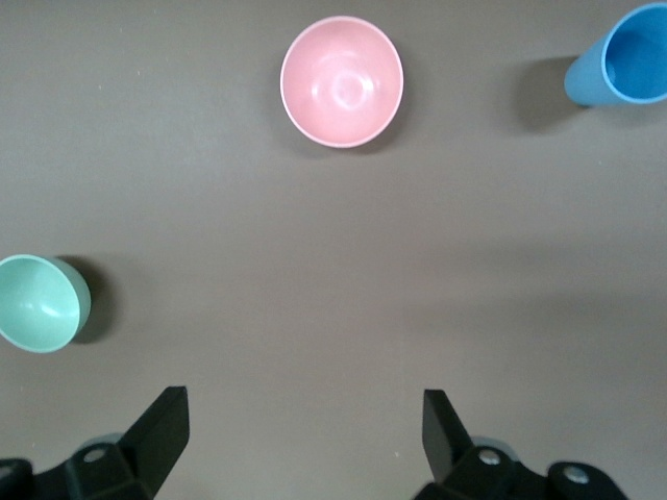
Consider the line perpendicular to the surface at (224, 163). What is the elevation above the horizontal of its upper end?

roughly 90 deg

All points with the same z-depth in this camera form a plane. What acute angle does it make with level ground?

roughly 13 deg

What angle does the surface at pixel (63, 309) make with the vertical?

roughly 77 deg

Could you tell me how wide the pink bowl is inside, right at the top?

roughly 5.0 in

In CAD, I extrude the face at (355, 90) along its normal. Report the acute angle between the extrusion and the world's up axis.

roughly 9 deg

